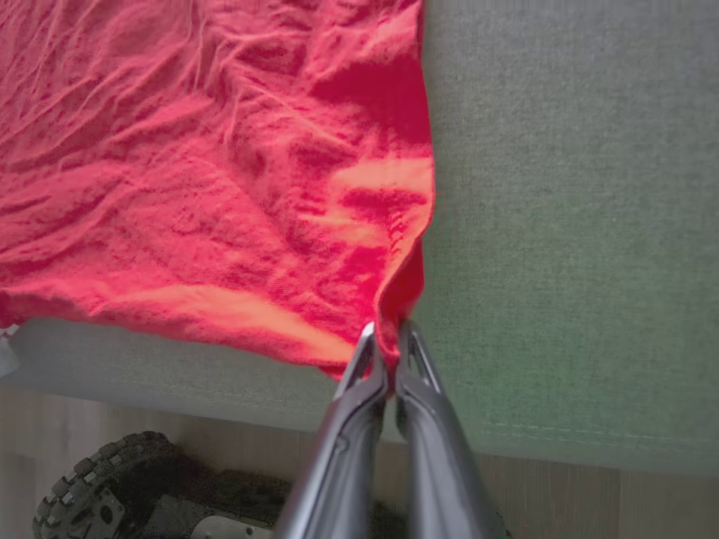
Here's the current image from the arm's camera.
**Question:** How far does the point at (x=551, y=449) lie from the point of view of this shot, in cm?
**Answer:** Close to 14.5 cm.

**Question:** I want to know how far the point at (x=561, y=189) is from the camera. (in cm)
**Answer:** That's 13.7 cm.

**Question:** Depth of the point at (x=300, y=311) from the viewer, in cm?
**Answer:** About 17.0 cm.

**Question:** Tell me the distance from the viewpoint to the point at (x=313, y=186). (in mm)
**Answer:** 175 mm from the camera.

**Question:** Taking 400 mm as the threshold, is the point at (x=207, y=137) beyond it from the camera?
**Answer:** nope

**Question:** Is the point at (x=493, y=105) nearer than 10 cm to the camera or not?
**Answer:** nope

